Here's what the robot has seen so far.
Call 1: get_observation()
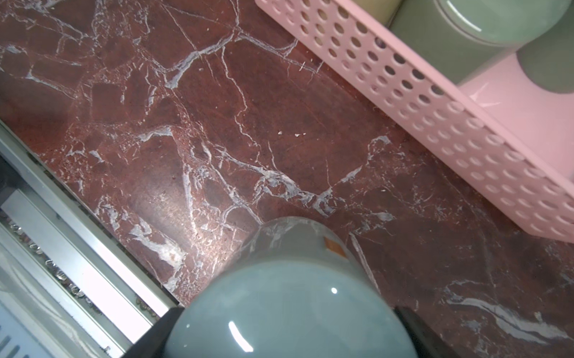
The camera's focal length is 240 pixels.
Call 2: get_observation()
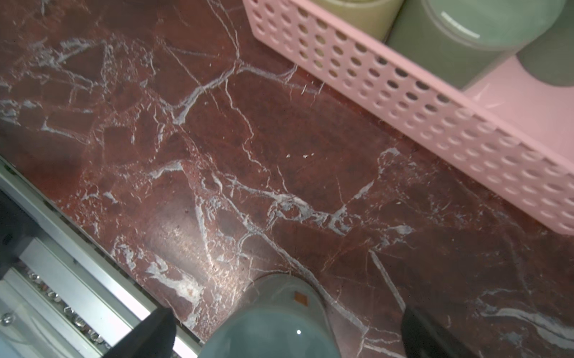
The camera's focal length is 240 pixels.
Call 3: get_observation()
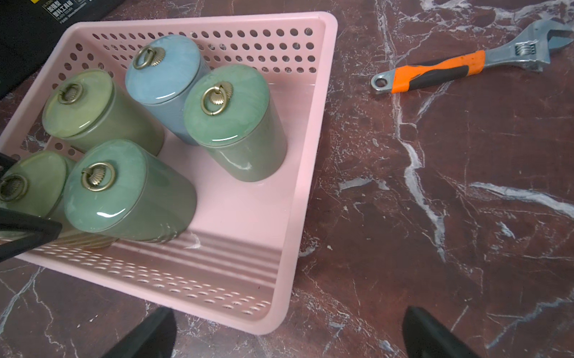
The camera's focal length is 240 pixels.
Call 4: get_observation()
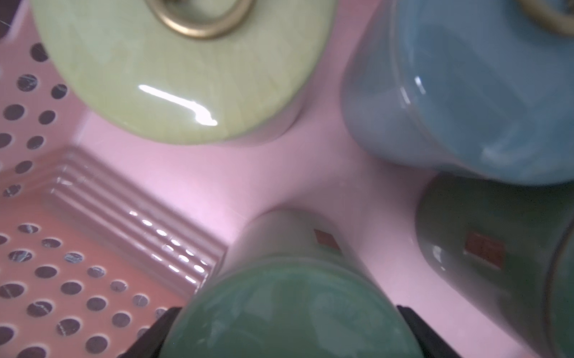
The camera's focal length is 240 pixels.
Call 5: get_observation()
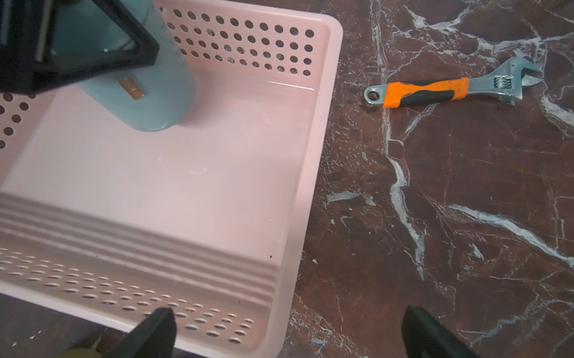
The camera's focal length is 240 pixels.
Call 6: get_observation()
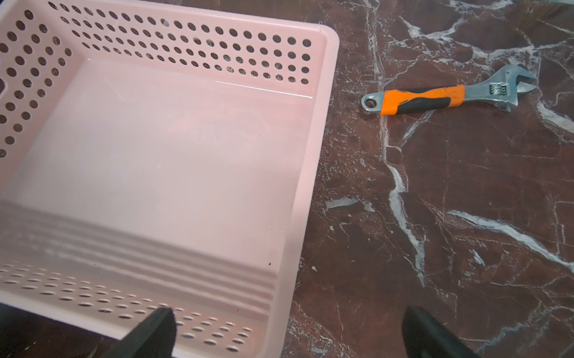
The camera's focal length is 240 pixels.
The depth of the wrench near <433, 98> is 273mm.
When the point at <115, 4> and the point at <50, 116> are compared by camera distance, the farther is the point at <50, 116>.
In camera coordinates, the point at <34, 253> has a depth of 239mm.
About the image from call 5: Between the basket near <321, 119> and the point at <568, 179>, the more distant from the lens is the point at <568, 179>.
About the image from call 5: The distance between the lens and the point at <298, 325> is 215mm.
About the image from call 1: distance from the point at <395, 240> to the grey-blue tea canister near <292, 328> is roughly 172mm
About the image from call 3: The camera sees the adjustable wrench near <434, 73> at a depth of 263mm.
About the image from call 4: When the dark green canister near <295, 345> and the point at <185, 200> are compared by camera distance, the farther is the point at <185, 200>.
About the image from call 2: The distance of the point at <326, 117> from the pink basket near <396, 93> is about 66mm.
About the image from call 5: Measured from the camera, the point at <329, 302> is 220mm away.
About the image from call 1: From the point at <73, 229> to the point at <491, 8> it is 335mm.
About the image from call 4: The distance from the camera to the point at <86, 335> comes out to 111mm.
